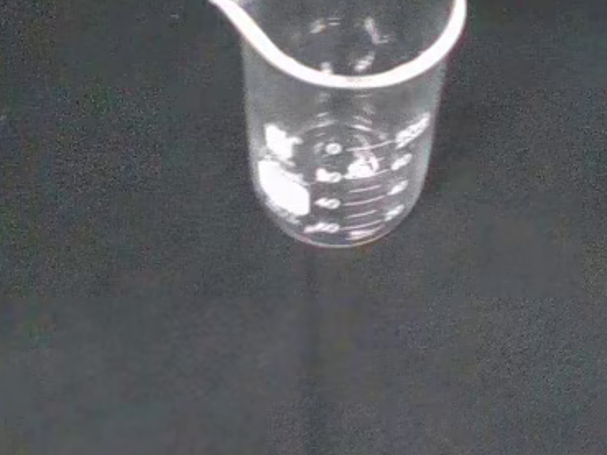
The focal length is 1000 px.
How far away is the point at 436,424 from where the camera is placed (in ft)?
0.884

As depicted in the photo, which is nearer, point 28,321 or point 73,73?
point 28,321

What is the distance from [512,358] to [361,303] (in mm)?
45

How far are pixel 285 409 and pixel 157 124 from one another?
104mm

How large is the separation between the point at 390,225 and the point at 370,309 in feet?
0.087

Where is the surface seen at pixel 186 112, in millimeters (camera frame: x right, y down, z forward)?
(-37, -37, 323)

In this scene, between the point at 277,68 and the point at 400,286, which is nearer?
the point at 277,68

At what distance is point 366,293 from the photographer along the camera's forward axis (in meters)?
0.290

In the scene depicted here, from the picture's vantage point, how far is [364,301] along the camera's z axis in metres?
0.288

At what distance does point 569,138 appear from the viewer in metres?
0.318

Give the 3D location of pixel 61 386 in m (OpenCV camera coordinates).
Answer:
(-0.064, 0.042, 0.276)

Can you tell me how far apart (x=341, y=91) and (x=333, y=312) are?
74 millimetres

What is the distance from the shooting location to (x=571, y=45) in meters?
0.338

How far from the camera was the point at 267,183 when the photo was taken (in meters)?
0.288

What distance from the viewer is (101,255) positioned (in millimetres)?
297

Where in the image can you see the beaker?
(344, 84)

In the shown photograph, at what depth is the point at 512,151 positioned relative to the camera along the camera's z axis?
315mm
